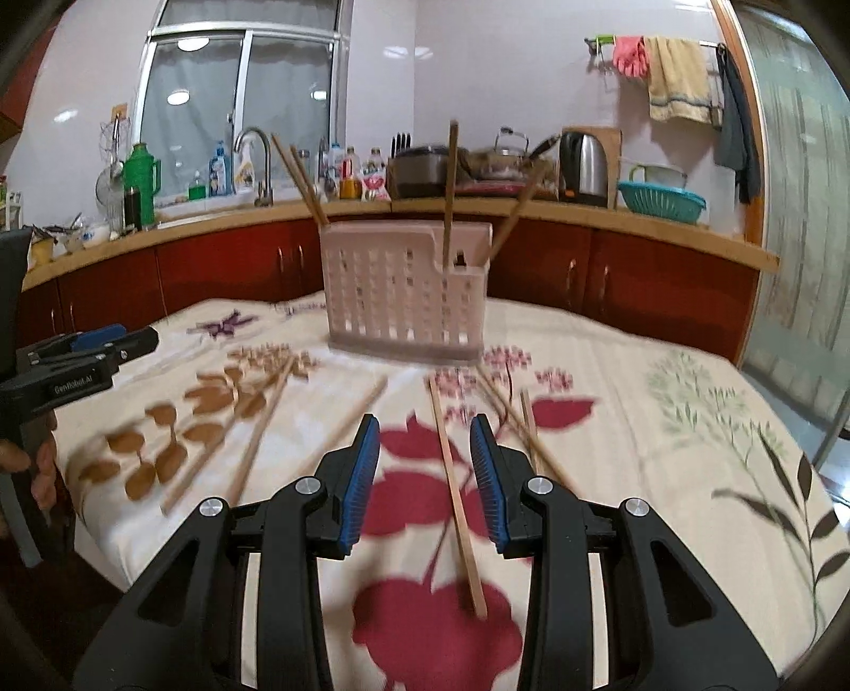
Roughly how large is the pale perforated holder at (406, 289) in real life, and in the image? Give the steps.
Actual size ≈ 14.9 cm
Edges: (397, 360), (406, 221)
Apparent size = √((406 - 397)² + (360 - 221)²) = 139 px
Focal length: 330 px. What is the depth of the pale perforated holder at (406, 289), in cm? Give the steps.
Depth = focal length · actual size / apparent size = 330 · 14.9 / 139 = 35.4 cm
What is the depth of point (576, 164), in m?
0.702
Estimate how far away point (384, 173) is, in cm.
130.6
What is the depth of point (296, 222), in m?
0.876
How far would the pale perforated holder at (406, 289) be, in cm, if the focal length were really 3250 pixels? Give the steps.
Depth = focal length · actual size / apparent size = 3250 · 14.9 / 139 = 348.4 cm
